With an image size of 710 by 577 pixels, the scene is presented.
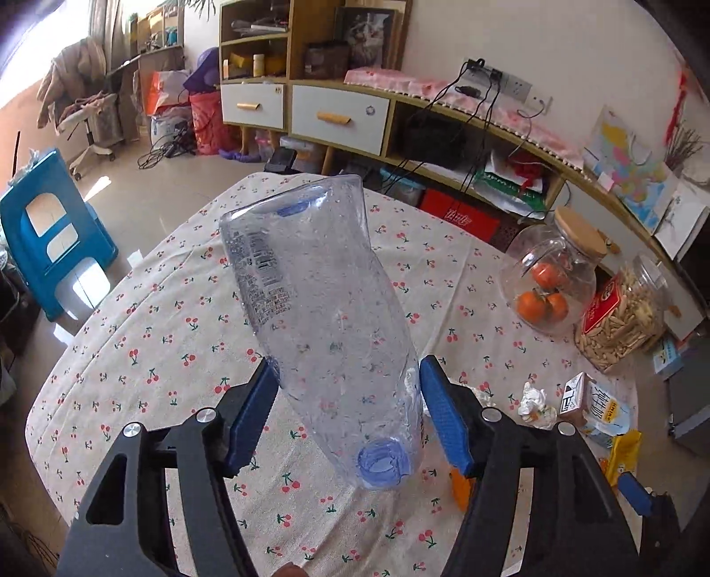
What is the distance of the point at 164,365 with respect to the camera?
20.7 centimetres

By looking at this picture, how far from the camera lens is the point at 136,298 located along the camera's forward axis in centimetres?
24.8

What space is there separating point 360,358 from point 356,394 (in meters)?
0.016

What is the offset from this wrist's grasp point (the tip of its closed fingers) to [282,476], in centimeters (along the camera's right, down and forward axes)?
(-4.9, 10.1, 3.6)

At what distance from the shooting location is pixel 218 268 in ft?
0.933

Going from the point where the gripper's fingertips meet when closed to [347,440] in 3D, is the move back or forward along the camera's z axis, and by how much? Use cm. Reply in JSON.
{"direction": "back", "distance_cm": 2.4}

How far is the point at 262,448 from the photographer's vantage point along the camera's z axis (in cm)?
17.8

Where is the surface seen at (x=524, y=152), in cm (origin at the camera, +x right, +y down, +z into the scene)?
(51.2, -41.3, 59.9)

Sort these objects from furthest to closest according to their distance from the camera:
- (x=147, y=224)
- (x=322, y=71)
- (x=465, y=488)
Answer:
(x=147, y=224) → (x=322, y=71) → (x=465, y=488)

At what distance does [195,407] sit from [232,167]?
1.202 meters

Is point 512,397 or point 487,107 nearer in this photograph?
point 512,397

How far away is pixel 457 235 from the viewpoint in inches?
14.10

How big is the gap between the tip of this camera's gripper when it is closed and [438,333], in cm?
15.5

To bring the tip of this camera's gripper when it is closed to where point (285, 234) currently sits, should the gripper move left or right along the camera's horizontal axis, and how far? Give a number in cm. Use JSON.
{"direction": "left", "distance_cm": 2.3}

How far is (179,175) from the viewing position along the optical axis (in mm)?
1039

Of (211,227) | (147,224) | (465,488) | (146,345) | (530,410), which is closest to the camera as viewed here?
(465,488)

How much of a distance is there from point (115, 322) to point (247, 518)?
0.816 ft

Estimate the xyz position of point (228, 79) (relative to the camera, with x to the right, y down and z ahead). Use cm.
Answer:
(-50.1, -88.7, 78.6)

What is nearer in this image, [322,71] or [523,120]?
[523,120]

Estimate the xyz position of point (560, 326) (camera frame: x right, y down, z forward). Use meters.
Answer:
(0.275, 0.042, 0.276)

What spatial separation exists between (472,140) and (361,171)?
394 millimetres

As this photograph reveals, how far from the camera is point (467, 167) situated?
74.4 cm

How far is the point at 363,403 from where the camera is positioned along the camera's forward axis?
10.6 cm

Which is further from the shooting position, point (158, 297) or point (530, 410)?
point (158, 297)

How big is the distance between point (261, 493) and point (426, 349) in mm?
190

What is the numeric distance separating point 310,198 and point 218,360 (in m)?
0.184

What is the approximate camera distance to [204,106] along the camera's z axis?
0.944 meters
